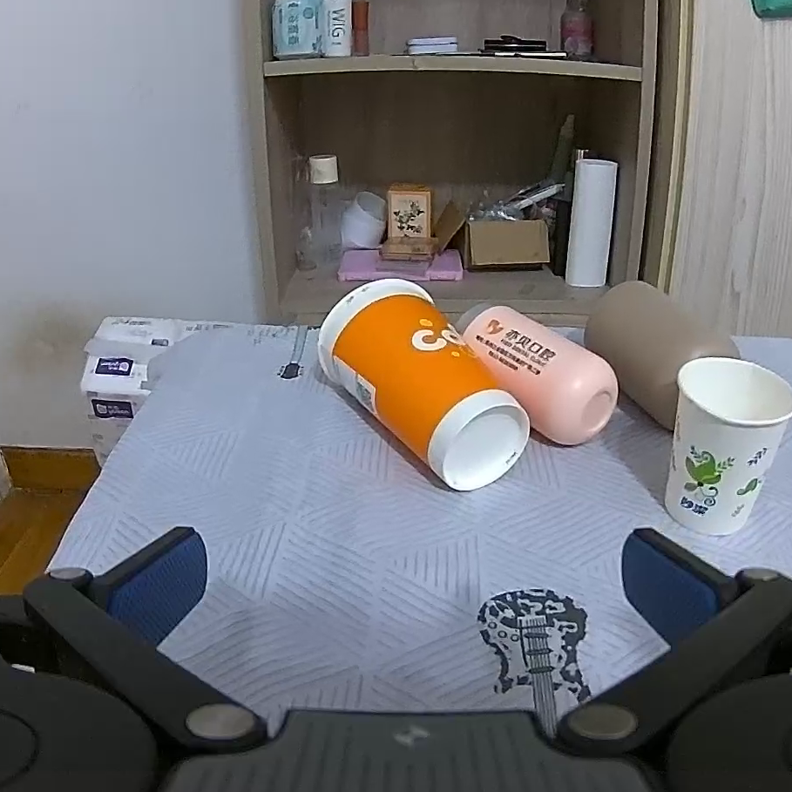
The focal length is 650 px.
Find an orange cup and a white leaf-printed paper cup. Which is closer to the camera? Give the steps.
Orange cup: pixel (387, 345), depth ≈ 39.0 cm
White leaf-printed paper cup: pixel (726, 467), depth ≈ 30.1 cm
Compare the depths: 30.1 < 39.0
Closer to the camera: white leaf-printed paper cup
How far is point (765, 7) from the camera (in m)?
0.571
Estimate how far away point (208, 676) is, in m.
0.250
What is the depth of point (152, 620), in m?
0.112
